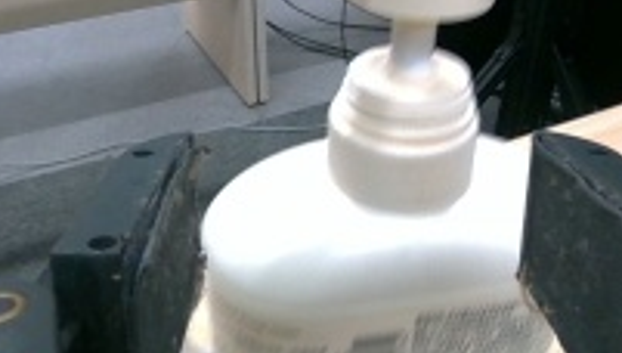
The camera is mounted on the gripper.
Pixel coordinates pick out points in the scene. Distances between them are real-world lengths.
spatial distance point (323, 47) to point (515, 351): 6 feet.
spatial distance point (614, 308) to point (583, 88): 5 feet.
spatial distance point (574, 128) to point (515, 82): 3 feet.
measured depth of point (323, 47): 7 feet.
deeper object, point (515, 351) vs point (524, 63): Point (524, 63).
